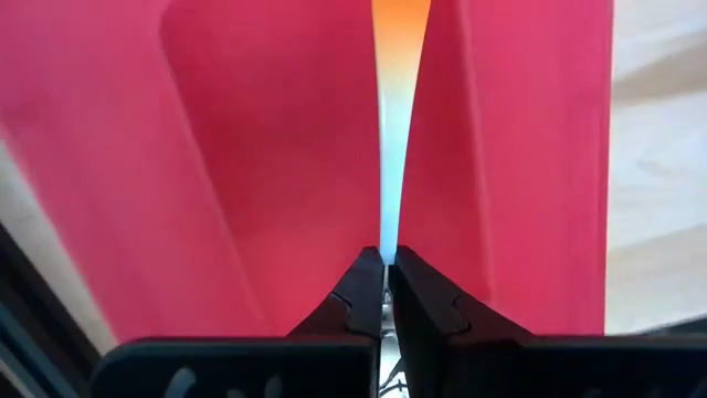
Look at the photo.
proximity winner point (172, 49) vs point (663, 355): Point (663, 355)
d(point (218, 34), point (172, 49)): 0.018 m
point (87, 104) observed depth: 0.136 m
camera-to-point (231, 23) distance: 0.125 m
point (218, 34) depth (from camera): 0.126 m
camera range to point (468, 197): 0.146 m
